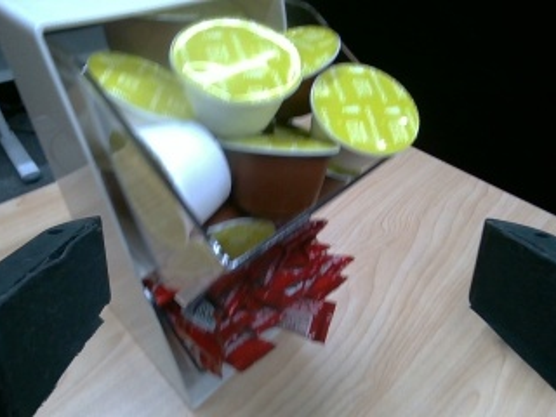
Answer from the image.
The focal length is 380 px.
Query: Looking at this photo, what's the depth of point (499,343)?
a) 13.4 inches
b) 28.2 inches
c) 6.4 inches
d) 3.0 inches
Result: a
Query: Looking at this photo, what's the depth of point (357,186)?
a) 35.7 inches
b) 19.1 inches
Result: b
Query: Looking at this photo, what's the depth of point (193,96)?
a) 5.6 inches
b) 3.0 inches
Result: a
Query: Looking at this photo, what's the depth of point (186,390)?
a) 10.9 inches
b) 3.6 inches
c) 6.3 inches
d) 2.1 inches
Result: a
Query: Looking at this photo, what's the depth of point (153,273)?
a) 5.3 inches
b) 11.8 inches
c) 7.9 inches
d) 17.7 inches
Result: c
